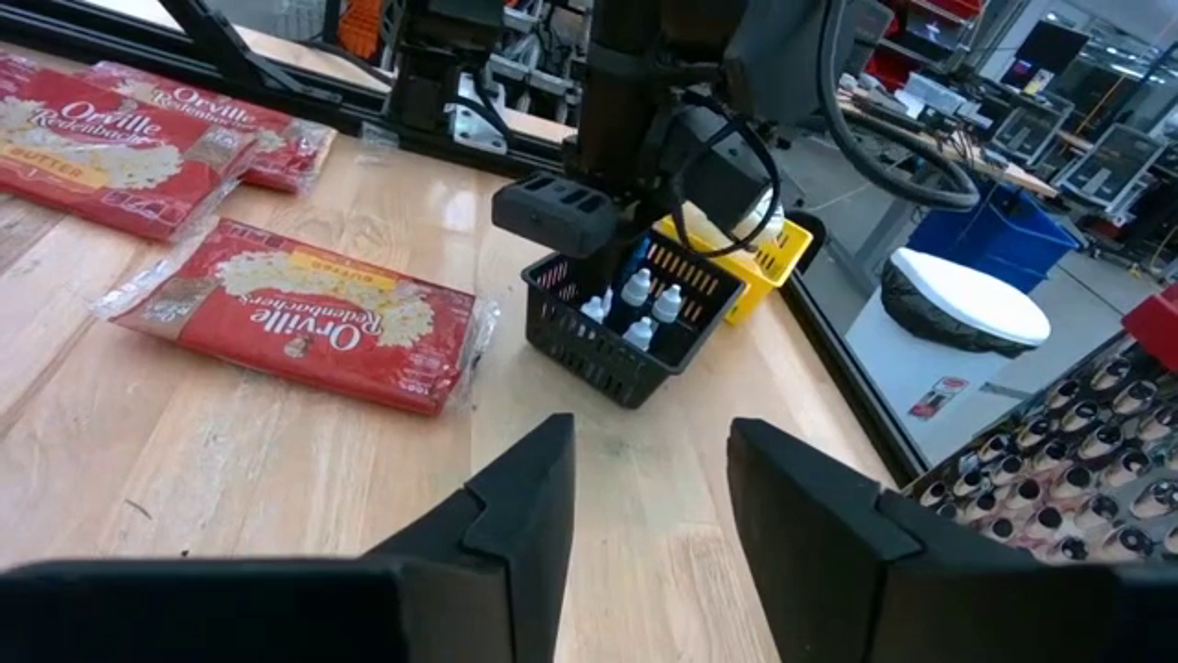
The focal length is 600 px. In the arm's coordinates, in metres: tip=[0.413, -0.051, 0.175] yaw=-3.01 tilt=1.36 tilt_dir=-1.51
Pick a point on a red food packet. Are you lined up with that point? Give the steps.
Red food packet: pixel (107, 157)
Going straight down, the gripper lands: below the image
Error right in the image ≈ -0.277 m
Error up in the image ≈ 0.274 m
Image right, in the arm's axes = (cos(yaw), sin(yaw)) = (cos(-3.01), sin(-3.01)) = (-0.991, -0.131)
Image up, in the arm's axes = (-sin(yaw), cos(yaw)) = (0.131, -0.991)
Move = error right × image right + error up × image up = -0.277 × (-0.991, -0.131) + 0.274 × (0.131, -0.991) = (0.310, -0.235) m
Target = tip + move = (0.413, -0.051) + (0.310, -0.235) = (0.723, -0.286) m
Length of the move = √(0.310² + (-0.235)²) = 0.389 m
Lined up (within 0.02 m)? 0.389 ≥ 0.02, so no
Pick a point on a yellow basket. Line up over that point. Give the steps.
Yellow basket: pixel (762, 269)
Going straight down, the gripper lands: below the image
Error right in the image ≈ 0.176 m
Error up in the image ≈ 0.371 m
Image right, in the arm's axes = (cos(yaw), sin(yaw)) = (cos(-3.01), sin(-3.01)) = (-0.991, -0.131)
Image up, in the arm's axes = (-sin(yaw), cos(yaw)) = (0.131, -0.991)
Move = error right × image right + error up × image up = 0.176 × (-0.991, -0.131) + 0.371 × (0.131, -0.991) = (-0.126, -0.391) m
Target = tip + move = (0.413, -0.051) + (-0.126, -0.391) = (0.287, -0.442) m
Length of the move = √((-0.126)² + (-0.391)²) = 0.411 m
Lined up to begin with (within 0.02 m)? 0.411 ≥ 0.02, so no
